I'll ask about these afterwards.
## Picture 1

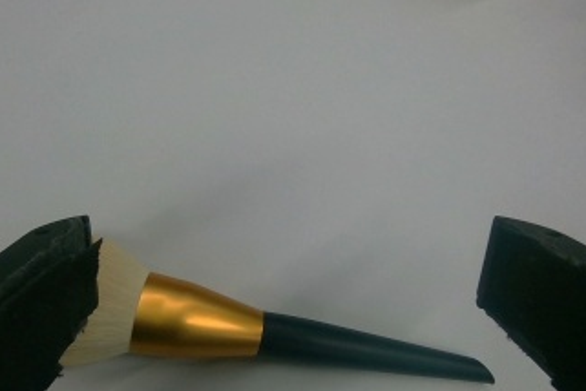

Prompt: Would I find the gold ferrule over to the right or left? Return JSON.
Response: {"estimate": "left"}

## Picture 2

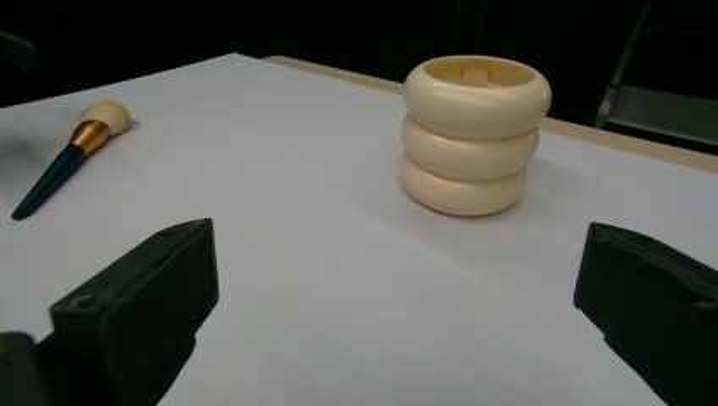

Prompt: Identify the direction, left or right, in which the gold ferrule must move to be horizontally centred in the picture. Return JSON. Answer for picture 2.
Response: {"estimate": "right"}

